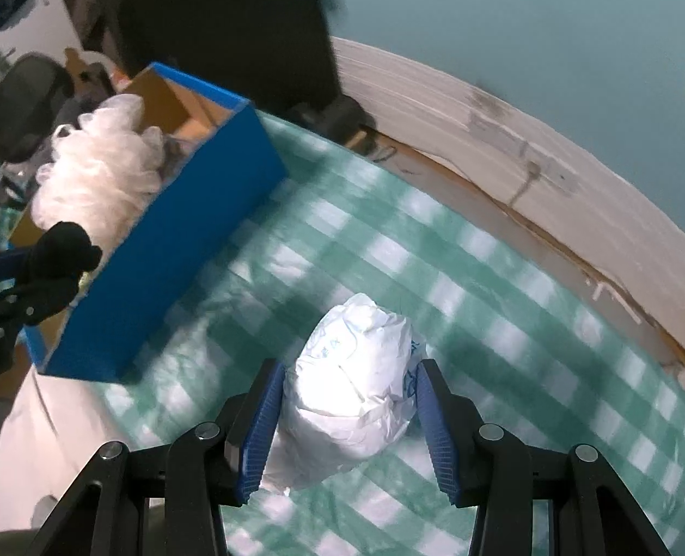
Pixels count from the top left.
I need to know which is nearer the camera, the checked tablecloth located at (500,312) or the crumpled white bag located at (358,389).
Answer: the crumpled white bag
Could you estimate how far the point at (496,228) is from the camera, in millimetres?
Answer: 1014 millimetres
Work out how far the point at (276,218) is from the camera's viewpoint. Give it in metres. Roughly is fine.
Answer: 0.33 metres
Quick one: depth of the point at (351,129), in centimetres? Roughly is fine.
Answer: 107 centimetres
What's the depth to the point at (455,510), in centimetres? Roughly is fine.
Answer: 22 centimetres
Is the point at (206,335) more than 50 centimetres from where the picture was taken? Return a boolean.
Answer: false
